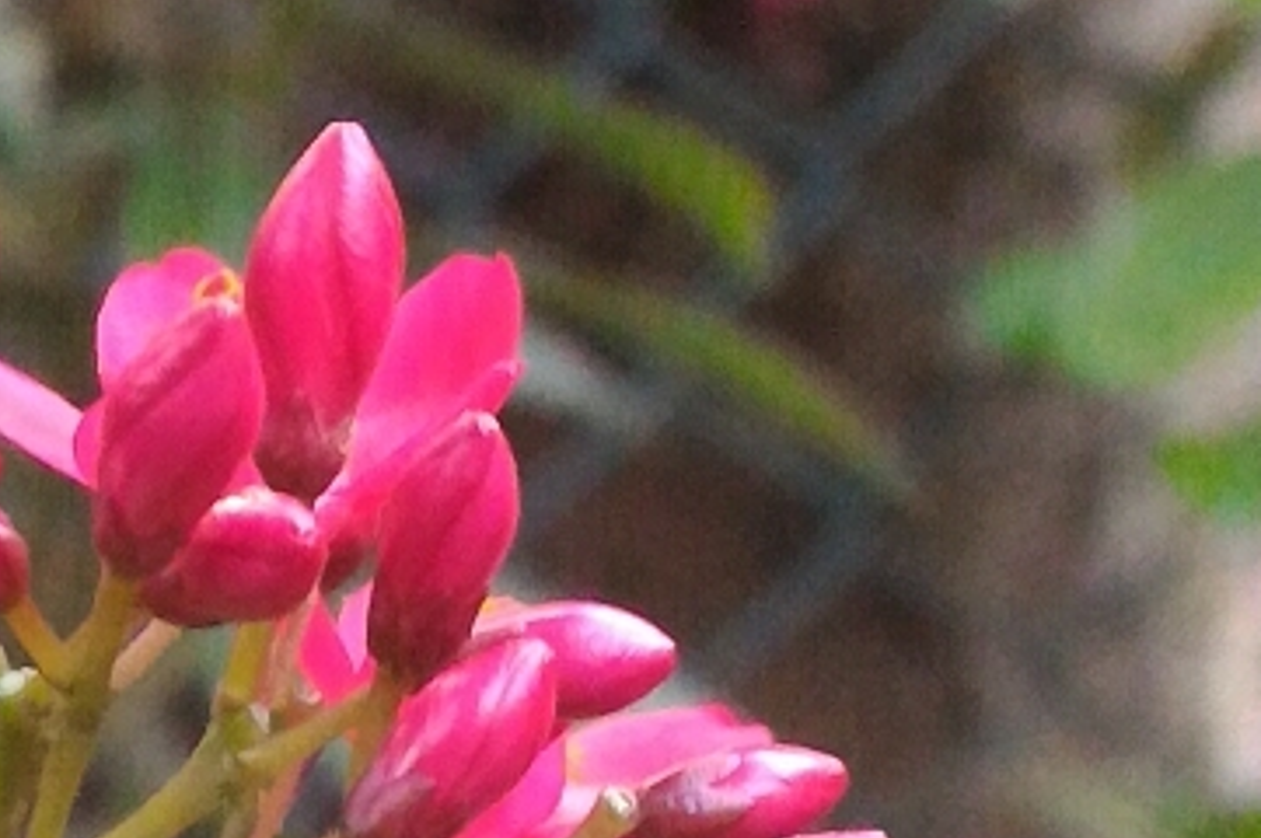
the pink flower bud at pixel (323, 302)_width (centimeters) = 0.5
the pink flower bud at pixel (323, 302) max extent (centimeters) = 1.2
